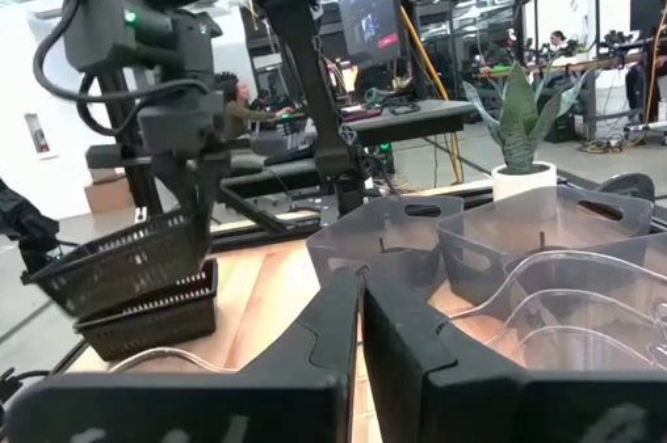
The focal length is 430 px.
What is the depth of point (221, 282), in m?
0.647
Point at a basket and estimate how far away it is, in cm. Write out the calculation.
Location: (168, 317)
Edges: (96, 350), (216, 294)
Size in the image = √((216 − 96)² + (350 − 294)²) = 132 px
Actual size ≈ 14.7 cm
Distance from the camera = focal length × actual size / size in the image = 430 × 14.7 / 132 = 47.9 cm
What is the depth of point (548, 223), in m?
0.572
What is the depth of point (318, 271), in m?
0.510
